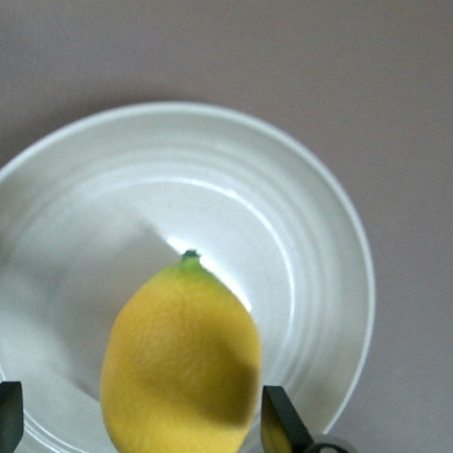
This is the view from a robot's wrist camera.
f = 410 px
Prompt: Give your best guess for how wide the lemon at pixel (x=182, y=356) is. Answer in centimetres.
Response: 6.7 cm

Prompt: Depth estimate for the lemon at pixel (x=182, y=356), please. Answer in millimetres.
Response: 133 mm

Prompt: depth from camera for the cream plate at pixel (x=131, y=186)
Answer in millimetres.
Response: 173 mm

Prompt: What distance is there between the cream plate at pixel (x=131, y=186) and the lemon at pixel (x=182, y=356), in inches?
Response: 3.0 in

